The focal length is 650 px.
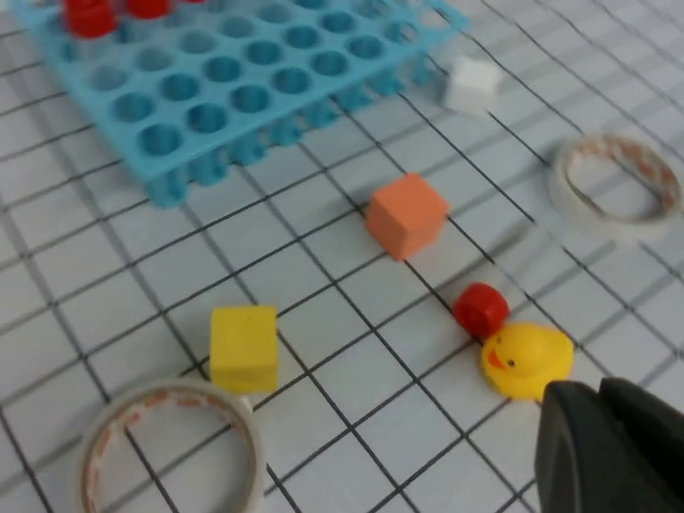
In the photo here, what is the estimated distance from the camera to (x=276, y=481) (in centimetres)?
33.8

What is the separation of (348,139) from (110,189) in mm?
169

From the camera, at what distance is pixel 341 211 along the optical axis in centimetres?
43.5

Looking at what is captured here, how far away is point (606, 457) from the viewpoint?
84 mm

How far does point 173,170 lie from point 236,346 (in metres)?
0.13

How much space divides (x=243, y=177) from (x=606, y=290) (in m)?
0.25

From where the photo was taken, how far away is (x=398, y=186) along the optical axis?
0.41 metres

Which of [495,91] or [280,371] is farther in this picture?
[495,91]

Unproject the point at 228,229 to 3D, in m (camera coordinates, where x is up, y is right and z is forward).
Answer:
(0.022, -0.075, 0.423)

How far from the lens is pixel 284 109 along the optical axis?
41.7 centimetres

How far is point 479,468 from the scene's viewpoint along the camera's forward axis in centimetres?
34.9

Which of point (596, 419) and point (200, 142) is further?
point (200, 142)

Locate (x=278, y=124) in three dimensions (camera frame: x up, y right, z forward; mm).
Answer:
(94, -44, 440)

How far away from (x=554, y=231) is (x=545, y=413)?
350 millimetres

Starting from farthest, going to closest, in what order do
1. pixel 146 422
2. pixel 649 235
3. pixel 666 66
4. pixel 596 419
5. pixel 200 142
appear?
1. pixel 666 66
2. pixel 649 235
3. pixel 200 142
4. pixel 146 422
5. pixel 596 419

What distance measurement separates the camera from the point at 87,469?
320 millimetres

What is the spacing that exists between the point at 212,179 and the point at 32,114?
150 millimetres

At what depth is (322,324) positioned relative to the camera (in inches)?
15.33

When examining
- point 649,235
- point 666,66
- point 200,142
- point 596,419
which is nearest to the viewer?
point 596,419

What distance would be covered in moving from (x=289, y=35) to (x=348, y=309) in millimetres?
206

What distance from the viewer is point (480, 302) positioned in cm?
37.7

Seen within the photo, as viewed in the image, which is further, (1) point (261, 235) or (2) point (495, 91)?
(2) point (495, 91)

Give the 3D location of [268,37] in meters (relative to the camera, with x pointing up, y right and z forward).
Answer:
(0.156, -0.052, 0.451)
